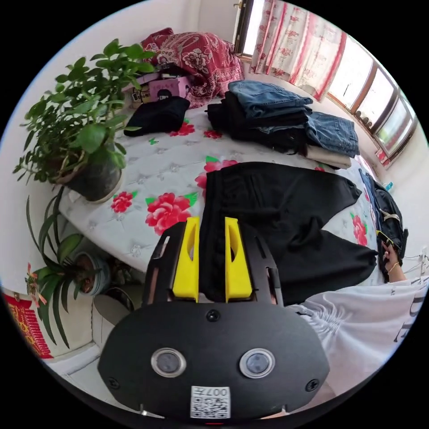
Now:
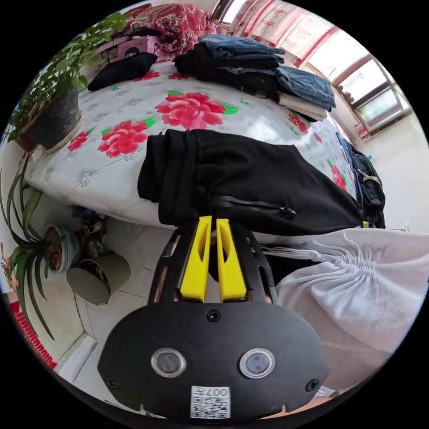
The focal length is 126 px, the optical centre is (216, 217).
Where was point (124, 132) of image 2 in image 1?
[168, 206]
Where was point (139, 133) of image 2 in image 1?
[183, 212]
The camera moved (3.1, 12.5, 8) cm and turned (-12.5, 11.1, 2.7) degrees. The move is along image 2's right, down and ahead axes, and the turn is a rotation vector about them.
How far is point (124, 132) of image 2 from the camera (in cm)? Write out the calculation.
In image 1: (168, 206)
Lens distortion: too large to triangulate
Depth by eye ≈ 22.6 cm
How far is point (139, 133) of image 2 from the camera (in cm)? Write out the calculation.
In image 1: (183, 212)
Lens distortion: too large to triangulate
Depth by eye ≈ 23.6 cm
